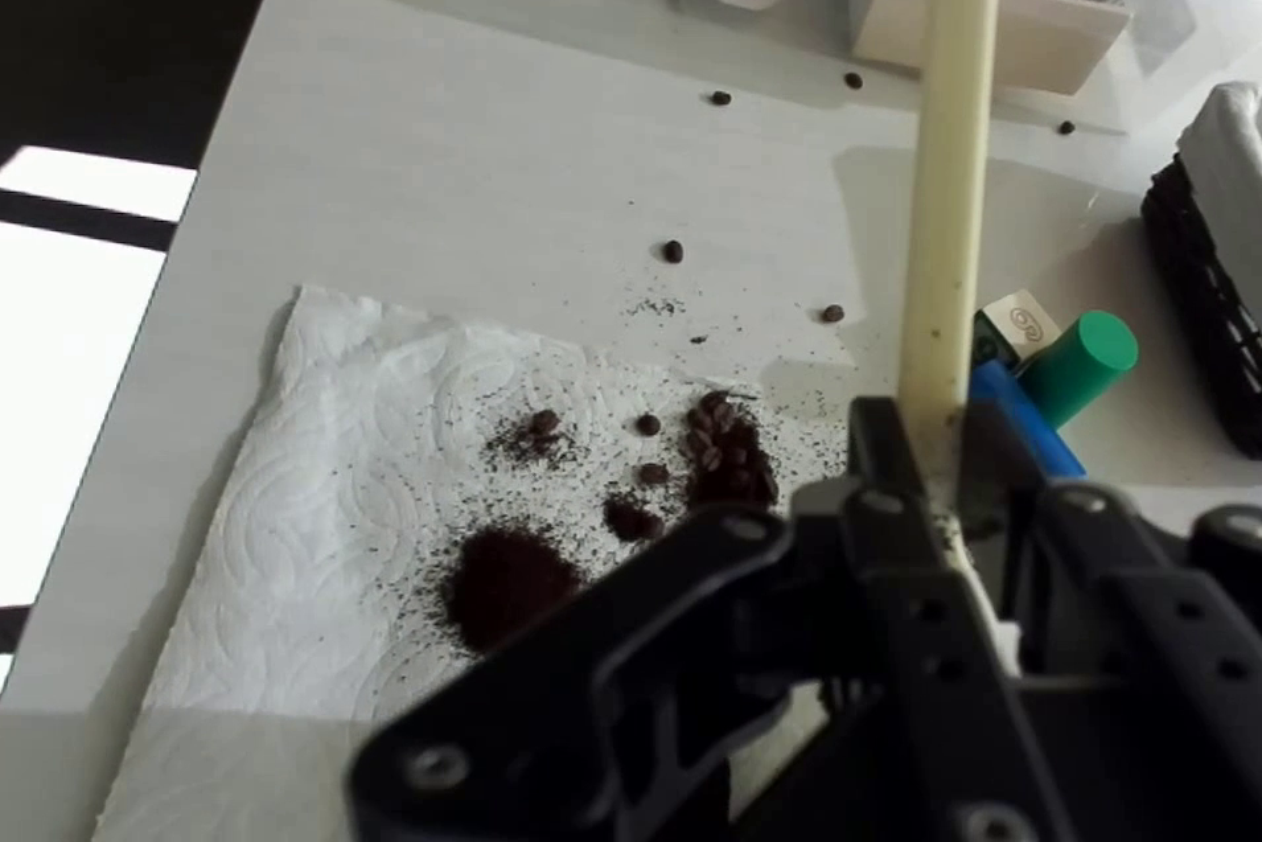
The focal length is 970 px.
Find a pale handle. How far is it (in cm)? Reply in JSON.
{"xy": [949, 196], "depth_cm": 15.8}
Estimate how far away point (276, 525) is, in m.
0.30
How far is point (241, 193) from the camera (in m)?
0.37
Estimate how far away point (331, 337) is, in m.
0.34
